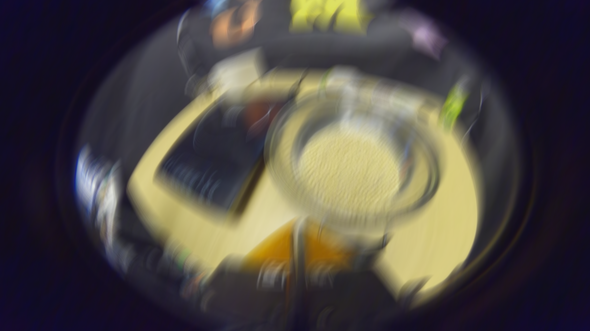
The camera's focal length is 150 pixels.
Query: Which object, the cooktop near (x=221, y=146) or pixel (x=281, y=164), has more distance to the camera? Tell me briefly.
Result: The cooktop near (x=221, y=146) is more distant.
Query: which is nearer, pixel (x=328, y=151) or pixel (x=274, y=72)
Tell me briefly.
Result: Going with pixel (x=328, y=151).
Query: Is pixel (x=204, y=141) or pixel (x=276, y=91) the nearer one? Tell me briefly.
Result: Pixel (x=204, y=141) is closest.
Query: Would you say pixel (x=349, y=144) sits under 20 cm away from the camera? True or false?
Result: false
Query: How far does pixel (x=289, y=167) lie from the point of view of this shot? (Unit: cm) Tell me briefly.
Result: 22.7 cm.
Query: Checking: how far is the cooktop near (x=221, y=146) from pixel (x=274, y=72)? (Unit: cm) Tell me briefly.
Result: Straight line: 53.5 cm.
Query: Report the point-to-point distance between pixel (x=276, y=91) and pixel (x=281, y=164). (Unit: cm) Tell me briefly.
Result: Roughly 43.6 cm in a straight line.
